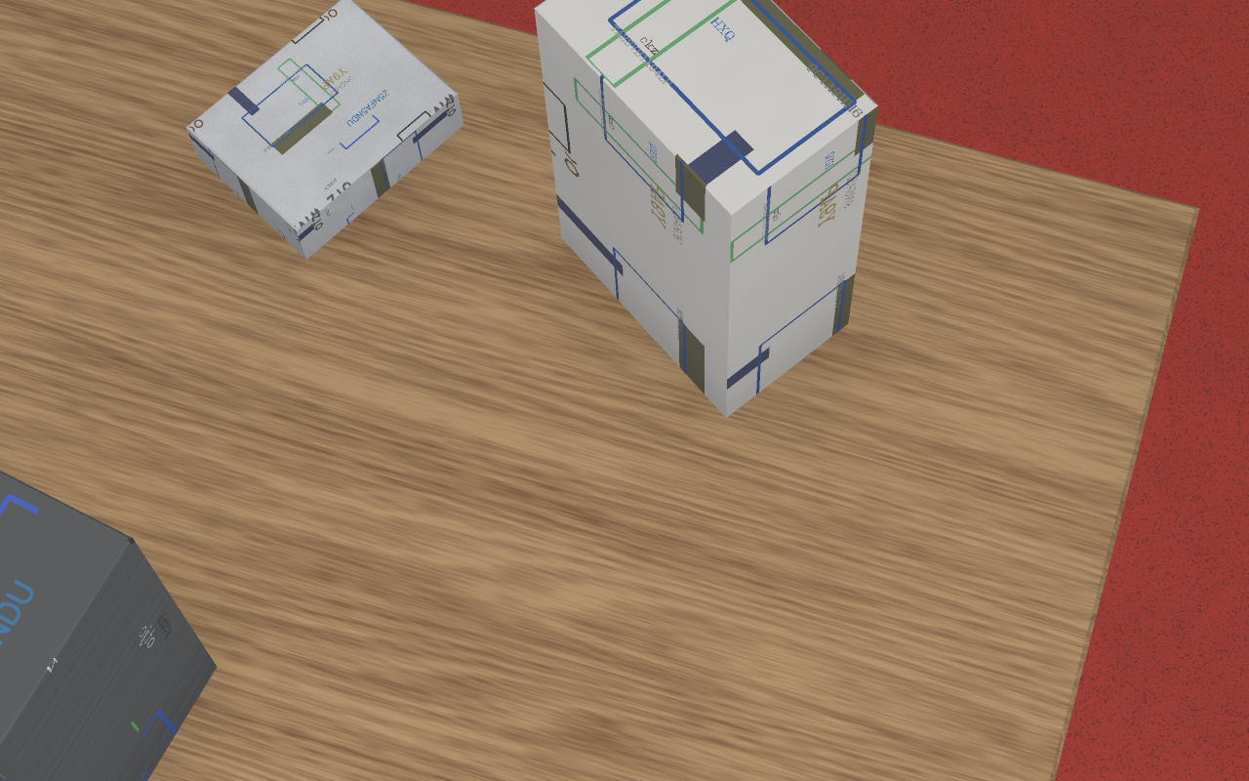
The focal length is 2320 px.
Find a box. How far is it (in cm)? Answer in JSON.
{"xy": [326, 126], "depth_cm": 91.2}
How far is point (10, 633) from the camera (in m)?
0.713
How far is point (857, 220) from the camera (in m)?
0.817
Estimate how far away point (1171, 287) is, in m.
0.903
